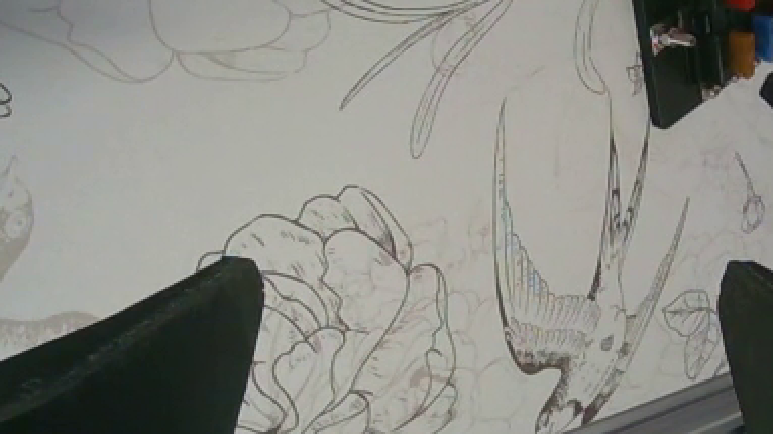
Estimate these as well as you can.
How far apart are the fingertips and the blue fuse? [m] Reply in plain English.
It's 0.218 metres.
